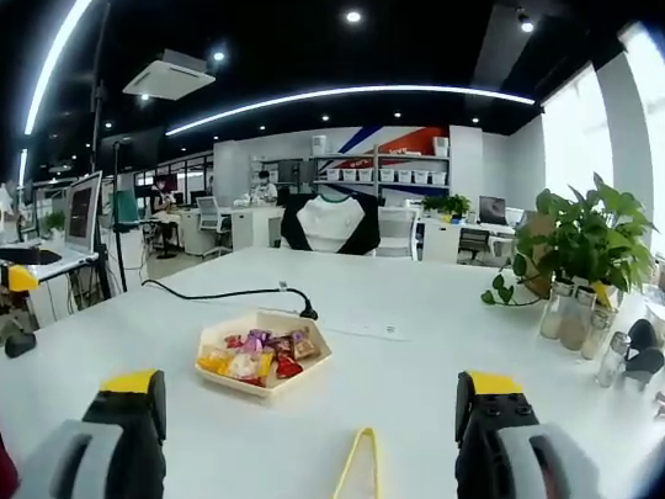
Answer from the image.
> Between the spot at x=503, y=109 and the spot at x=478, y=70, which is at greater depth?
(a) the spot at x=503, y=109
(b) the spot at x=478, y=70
a
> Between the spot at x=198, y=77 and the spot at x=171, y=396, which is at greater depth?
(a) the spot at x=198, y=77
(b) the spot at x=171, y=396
a
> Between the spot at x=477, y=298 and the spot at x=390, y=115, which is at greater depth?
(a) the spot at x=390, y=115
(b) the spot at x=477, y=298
a
